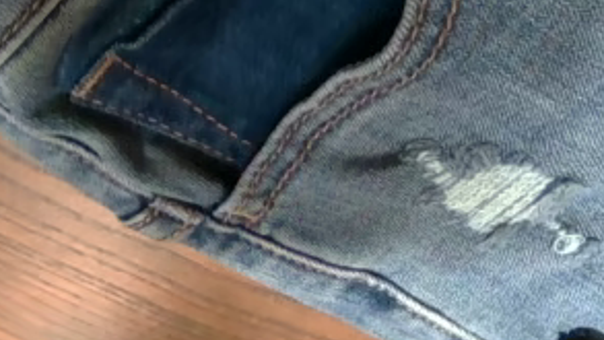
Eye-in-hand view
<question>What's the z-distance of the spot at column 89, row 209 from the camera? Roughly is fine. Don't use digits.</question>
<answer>Sixteen centimetres.</answer>
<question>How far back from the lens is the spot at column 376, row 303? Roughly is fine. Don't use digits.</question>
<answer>Seventeen centimetres.</answer>
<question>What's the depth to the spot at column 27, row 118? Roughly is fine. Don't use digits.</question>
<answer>Twelve centimetres.</answer>
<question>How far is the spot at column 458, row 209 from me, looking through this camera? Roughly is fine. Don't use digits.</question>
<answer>Fifteen centimetres.</answer>
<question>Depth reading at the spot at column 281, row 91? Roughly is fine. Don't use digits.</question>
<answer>Thirteen centimetres.</answer>
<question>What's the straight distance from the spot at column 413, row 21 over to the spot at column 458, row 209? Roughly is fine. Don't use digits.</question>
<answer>Five centimetres.</answer>
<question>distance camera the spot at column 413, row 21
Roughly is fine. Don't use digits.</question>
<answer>Twelve centimetres.</answer>
